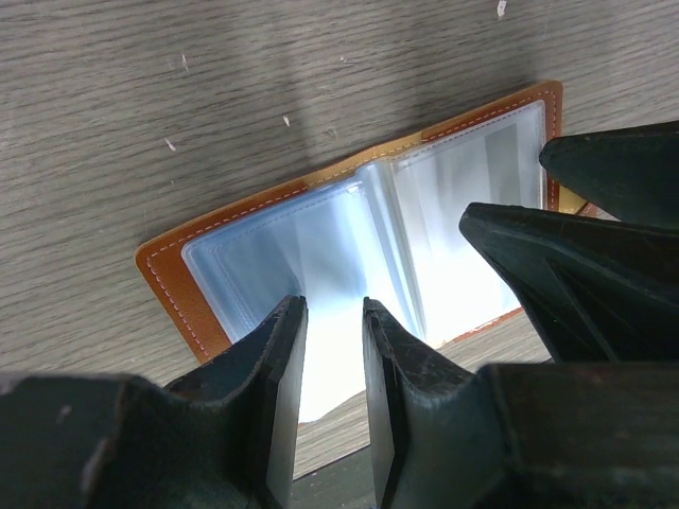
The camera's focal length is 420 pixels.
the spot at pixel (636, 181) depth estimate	0.130 meters.
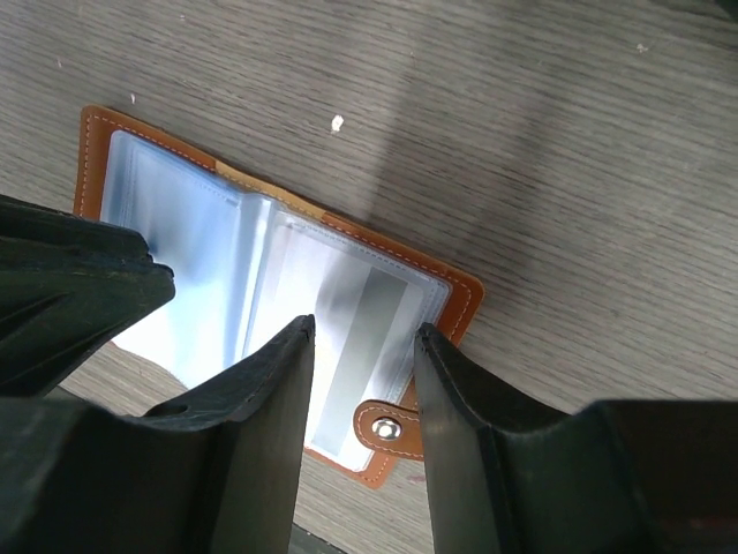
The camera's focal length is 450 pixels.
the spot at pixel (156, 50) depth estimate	0.150 meters.
